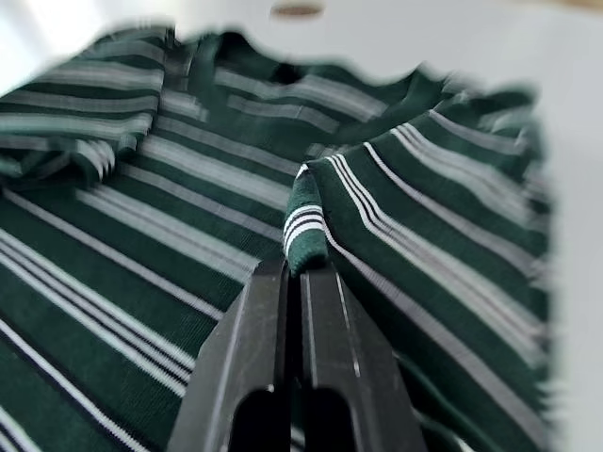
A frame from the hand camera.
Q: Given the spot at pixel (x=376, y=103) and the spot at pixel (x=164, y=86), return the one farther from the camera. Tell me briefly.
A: The spot at pixel (x=164, y=86) is deeper.
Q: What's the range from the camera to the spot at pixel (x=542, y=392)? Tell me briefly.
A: Its depth is about 71 mm.
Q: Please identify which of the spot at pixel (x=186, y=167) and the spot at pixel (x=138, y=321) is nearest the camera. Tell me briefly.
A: Should be the spot at pixel (x=138, y=321).
